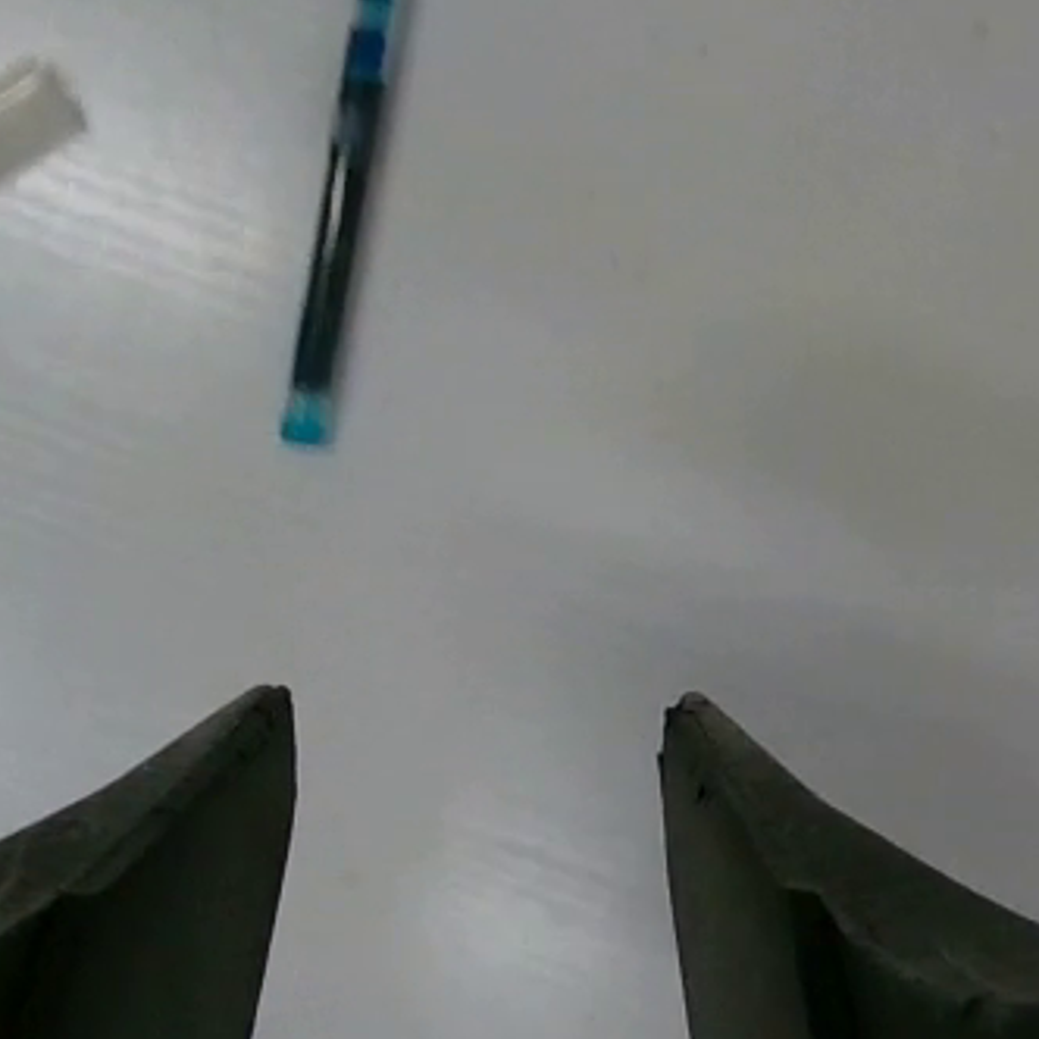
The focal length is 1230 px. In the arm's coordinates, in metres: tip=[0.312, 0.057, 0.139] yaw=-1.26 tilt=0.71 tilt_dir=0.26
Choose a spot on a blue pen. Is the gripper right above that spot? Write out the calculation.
Blue pen: pixel (352, 170)
Where the gripper would land: (478, 554)
Gap right in the picture: about -0.026 m
Gap up in the picture: about 0.081 m
Picture right, in the arm's axes = (cos(yaw), sin(yaw)) = (cos(-1.26), sin(-1.26)) = (0.306, -0.952)
Picture up, in the arm's axes = (-sin(yaw), cos(yaw)) = (0.952, 0.306)
Move = gap right * picture right + gap up * picture up = -0.026 * (0.306, -0.952) + 0.081 * (0.952, 0.306) = (0.069, 0.050) m
Target = tip + move = (0.312, 0.057) + (0.069, 0.050) = (0.381, 0.107) m
Distance to move = sqrt(0.069^2 + 0.050^2) = 0.085 m
Lined up (within 0.02 m)? 0.085 >= 0.02, so no
